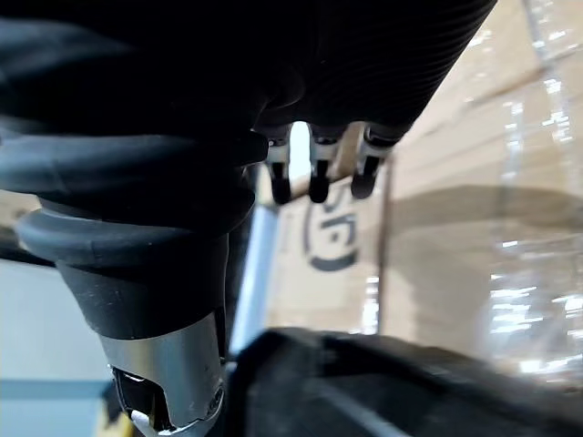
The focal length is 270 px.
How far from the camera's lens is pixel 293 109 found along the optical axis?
7.7 cm

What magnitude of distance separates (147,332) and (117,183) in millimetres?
35

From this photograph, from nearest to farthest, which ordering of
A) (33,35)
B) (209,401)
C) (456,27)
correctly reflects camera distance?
(33,35) → (456,27) → (209,401)

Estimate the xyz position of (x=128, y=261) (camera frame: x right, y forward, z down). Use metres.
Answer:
(-0.030, 0.052, 0.006)

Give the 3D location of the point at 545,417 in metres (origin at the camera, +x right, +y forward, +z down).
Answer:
(0.110, 0.115, 0.079)

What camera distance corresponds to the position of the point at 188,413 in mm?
78

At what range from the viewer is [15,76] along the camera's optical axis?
36 mm

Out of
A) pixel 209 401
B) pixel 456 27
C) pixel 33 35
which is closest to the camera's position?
pixel 33 35

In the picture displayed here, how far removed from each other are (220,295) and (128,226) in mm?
31

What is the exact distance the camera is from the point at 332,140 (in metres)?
0.122

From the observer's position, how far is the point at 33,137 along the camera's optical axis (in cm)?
4.2

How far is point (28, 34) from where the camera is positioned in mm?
34

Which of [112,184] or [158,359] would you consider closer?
[112,184]

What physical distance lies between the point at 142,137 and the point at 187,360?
5.6cm

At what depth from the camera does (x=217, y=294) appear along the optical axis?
0.234 feet

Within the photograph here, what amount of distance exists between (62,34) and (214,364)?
0.079m

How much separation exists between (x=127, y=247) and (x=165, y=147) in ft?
0.065

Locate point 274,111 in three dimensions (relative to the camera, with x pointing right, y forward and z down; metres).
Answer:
(-0.003, 0.077, -0.033)

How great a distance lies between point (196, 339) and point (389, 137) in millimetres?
96

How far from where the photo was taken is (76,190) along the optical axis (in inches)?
1.78

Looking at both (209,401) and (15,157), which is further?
(209,401)

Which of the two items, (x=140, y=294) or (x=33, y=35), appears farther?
(x=140, y=294)

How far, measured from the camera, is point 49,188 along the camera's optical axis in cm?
4.4
